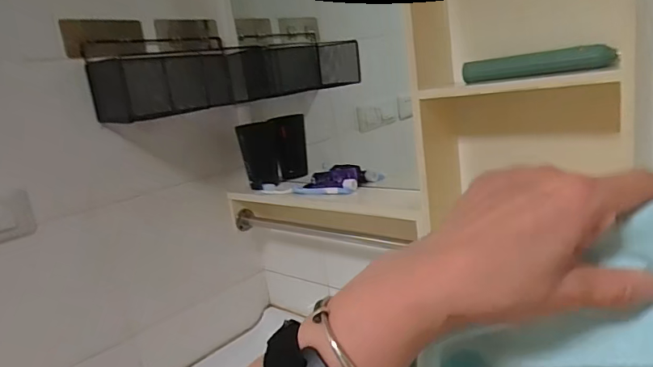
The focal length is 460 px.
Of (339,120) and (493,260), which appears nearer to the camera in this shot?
(493,260)

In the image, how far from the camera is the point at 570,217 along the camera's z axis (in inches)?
7.94

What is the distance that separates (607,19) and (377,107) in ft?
2.809

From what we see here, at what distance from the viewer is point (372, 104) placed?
53.04 inches

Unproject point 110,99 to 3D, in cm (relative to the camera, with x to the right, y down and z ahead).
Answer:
(-35.6, -13.8, 75.0)

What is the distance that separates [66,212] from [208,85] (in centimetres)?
36.6

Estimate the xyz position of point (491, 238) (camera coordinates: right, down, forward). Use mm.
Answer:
(77, 26, 212)

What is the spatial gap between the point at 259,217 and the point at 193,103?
0.886 ft

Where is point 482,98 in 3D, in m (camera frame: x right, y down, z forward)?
(0.218, -0.120, 0.639)

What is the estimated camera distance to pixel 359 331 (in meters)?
0.211

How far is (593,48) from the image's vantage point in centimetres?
50.6

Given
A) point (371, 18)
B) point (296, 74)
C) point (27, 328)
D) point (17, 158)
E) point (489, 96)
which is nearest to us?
point (489, 96)

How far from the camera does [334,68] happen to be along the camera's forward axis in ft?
4.121

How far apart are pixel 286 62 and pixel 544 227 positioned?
991mm

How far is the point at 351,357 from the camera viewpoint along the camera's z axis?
0.674ft

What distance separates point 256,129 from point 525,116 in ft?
1.650

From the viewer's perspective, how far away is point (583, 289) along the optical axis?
21.4 cm

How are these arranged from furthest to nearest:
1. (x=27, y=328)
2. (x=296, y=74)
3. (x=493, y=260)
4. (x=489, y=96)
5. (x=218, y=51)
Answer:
(x=296, y=74)
(x=218, y=51)
(x=27, y=328)
(x=489, y=96)
(x=493, y=260)

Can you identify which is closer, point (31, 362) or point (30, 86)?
point (30, 86)

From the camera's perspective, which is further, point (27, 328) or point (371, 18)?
point (371, 18)

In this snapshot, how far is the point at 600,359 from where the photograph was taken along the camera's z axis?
237 mm

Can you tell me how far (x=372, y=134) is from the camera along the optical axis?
4.455 ft

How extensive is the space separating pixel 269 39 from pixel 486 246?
0.990m
